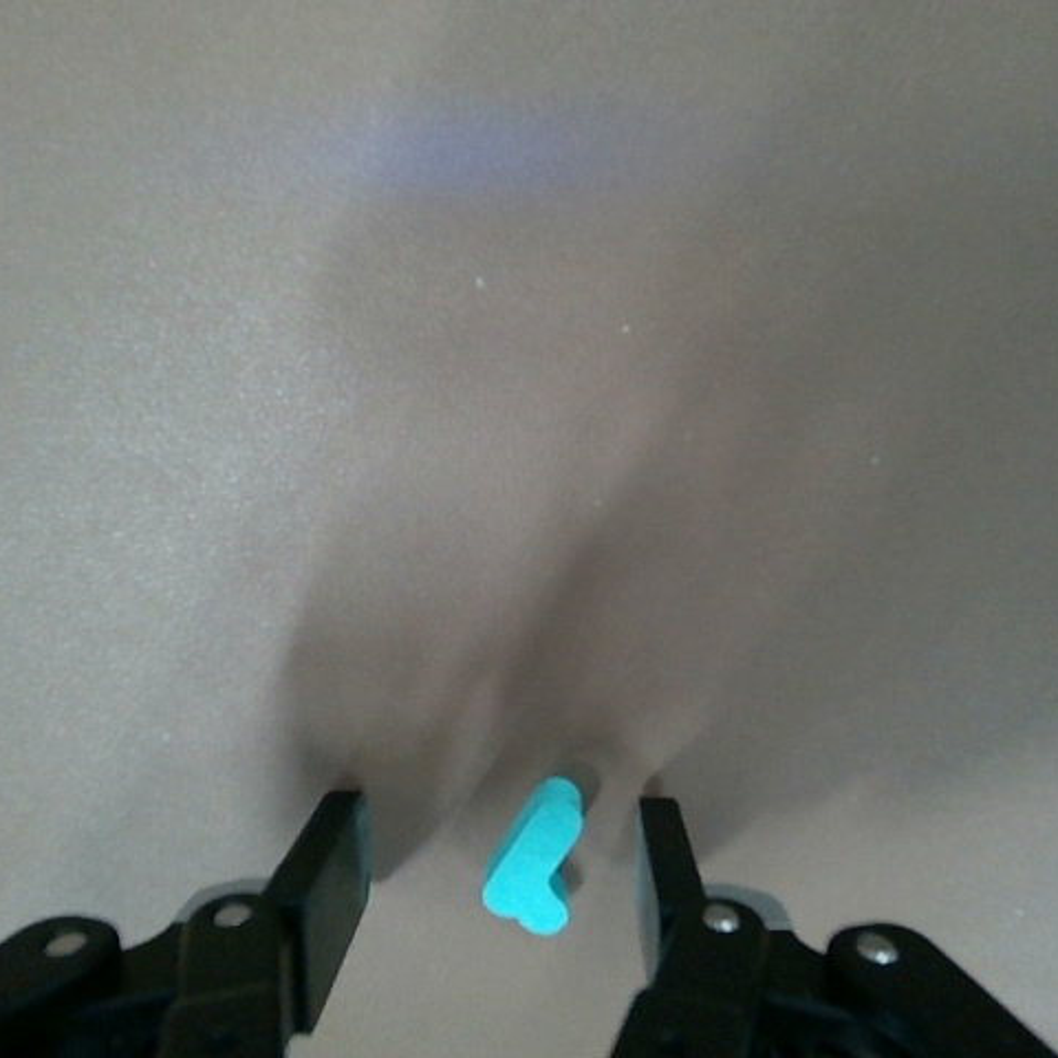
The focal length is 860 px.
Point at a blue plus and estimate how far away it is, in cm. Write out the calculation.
Pixel: (525, 891)
Endpoints: (522, 926), (545, 782)
Size in the image = sqrt((545 - 522)^2 + (926 - 782)^2) = 146 px
Real size: about 2.6 cm
Depth = focal length * real size / size in the image = 860 * 2.6 / 146 = 15.3 cm
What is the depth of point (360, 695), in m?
0.149
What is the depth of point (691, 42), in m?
0.125
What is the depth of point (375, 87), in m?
0.126
